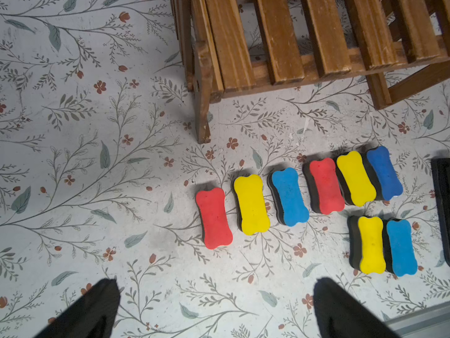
Prompt: the yellow eraser at pixel (247,184) broader than 2cm
Write 1 for yes and 0 for no.
Response: 1

Prompt: Tell me the distance from the viewpoint to the yellow eraser at pixel (247,184). Answer in centimeters.
Response: 27.1

